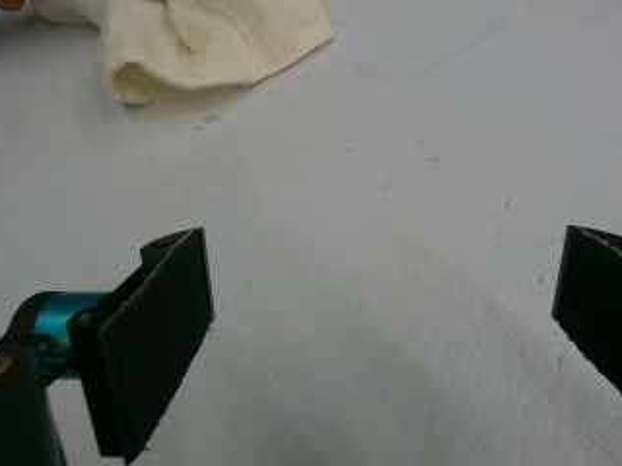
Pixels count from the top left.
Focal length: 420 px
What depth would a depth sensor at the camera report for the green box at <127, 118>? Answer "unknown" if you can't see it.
unknown
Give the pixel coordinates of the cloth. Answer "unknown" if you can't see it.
<208, 33>
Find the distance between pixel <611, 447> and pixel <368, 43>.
10.5 inches
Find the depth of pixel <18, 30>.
12.9 inches
